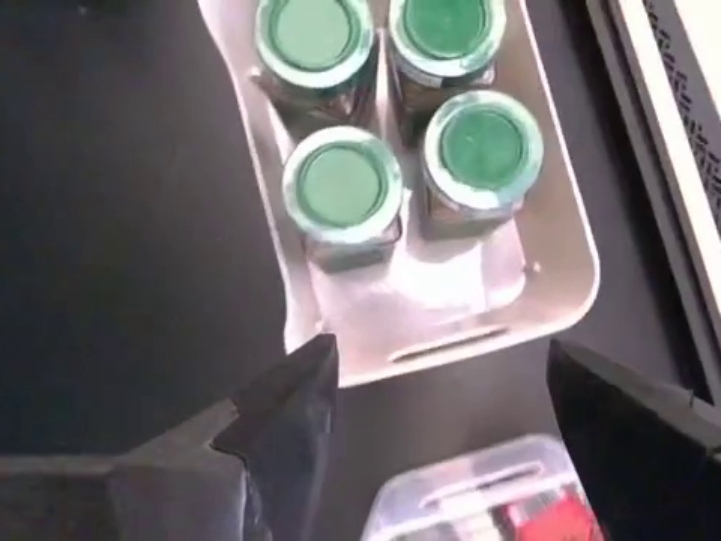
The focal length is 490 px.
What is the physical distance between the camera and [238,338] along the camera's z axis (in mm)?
286

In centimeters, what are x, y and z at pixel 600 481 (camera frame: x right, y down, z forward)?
(4.1, 3.6, 7.9)

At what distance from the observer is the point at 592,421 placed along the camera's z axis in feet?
0.265

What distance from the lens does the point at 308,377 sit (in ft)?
0.280

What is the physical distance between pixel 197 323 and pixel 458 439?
0.541 feet

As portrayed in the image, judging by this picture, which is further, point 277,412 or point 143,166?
point 143,166

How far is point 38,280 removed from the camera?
0.970 ft

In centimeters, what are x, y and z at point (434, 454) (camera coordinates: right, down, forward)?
(4.3, 10.6, 27.6)

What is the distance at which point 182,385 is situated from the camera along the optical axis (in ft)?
0.940

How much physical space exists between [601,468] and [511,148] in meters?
0.121

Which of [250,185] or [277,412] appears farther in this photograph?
[250,185]

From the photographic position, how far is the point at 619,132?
0.916ft

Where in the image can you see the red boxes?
[552,522]

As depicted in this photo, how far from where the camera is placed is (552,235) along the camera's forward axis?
232 mm

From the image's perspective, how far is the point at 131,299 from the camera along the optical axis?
292mm

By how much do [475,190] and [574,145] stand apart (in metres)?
0.147

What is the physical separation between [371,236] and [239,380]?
0.146 metres
